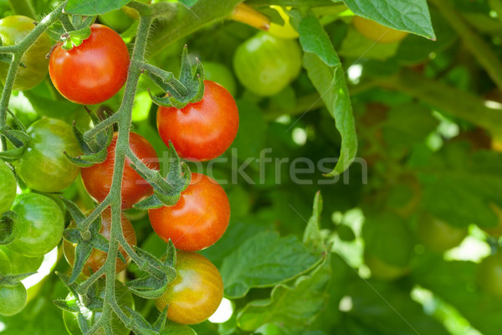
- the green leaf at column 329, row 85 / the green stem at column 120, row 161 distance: 9.4 centimeters.
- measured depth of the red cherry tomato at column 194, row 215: 28.7 centimeters.
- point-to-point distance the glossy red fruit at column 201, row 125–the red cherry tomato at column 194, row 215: 3.1 centimeters.
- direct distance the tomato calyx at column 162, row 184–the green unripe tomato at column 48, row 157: 4.5 centimeters.
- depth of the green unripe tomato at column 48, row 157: 28.5 centimeters.
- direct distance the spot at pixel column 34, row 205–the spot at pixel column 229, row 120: 7.2 centimeters.
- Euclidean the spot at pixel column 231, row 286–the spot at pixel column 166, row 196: 10.8 centimeters.
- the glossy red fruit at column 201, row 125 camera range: 28.6 centimeters.
